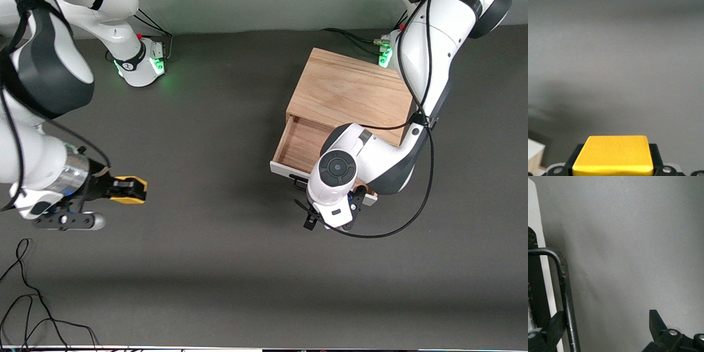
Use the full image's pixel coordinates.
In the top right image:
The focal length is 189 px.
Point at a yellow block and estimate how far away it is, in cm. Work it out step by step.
Position in the image: (613, 164)
Opposite edges: (572, 170), (653, 170)
Size in the image = 653 - 572 = 81 px
Physical size ~ 4.7 cm
Depth = focal length * physical size / size in the image = 189 * 4.7 / 81 = 11.0 cm
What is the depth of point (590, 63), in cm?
53.1
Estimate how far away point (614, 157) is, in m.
0.119
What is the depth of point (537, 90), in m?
0.580
